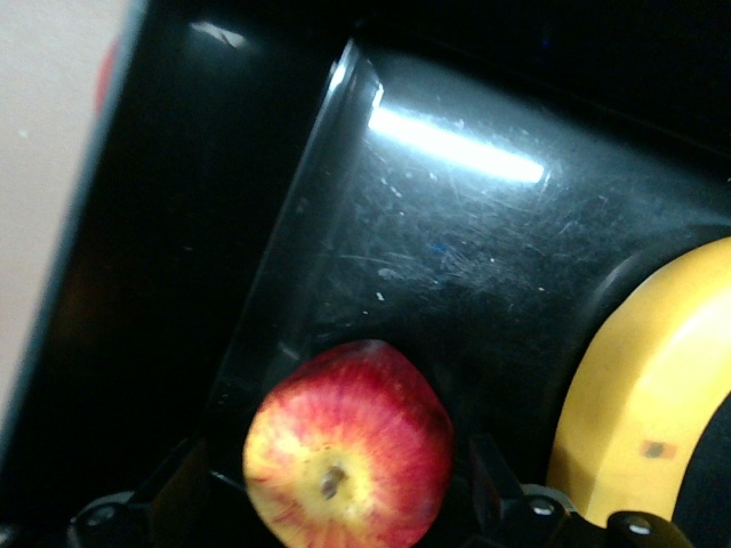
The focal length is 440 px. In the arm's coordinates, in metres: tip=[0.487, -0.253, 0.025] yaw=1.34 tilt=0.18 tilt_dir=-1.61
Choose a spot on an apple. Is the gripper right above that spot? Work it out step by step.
Apple: at (348, 448)
Going straight down, the gripper lands at: (341, 446)
Error right in the image: about 0.011 m
Error up in the image: about 0.016 m
Image right, in the arm's axes = (cos(yaw), sin(yaw)) = (cos(1.34), sin(1.34)) = (0.229, 0.973)
Image up, in the arm's axes = (-sin(yaw), cos(yaw)) = (-0.973, 0.229)
Move = error right * image right + error up * image up = 0.011 * (0.229, 0.973) + 0.016 * (-0.973, 0.229) = (-0.013, 0.014) m
Target = tip + move = (0.487, -0.253) + (-0.013, 0.014) = (0.474, -0.239) m
Length of the move = sqrt((-0.013)^2 + 0.014^2) = 0.019 m
Lined up (within 0.02 m)? 0.019 < 0.02, so yes
